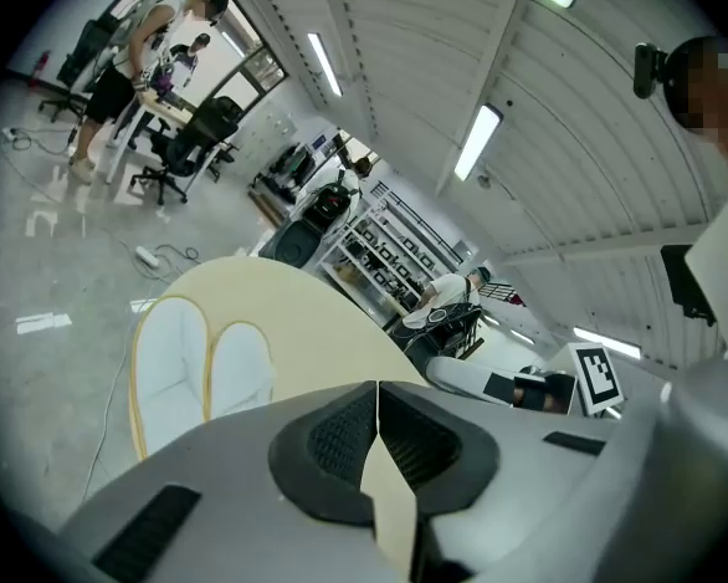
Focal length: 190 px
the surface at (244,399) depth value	0.8 feet
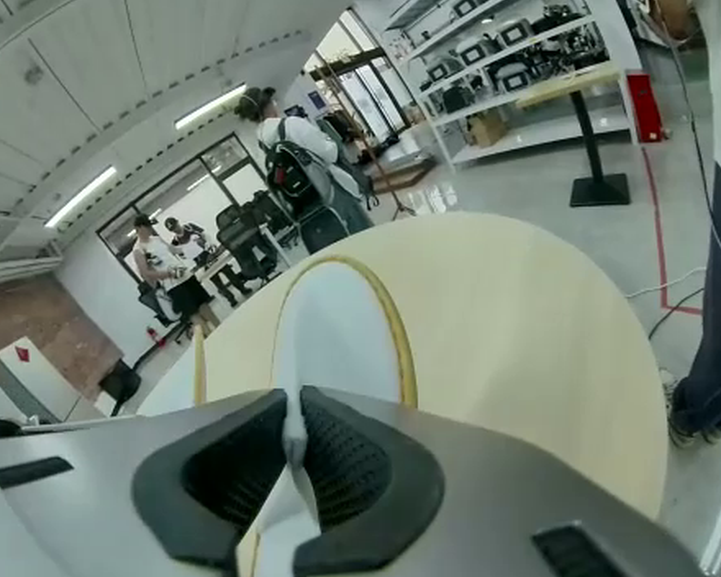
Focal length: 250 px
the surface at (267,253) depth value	8.5 feet
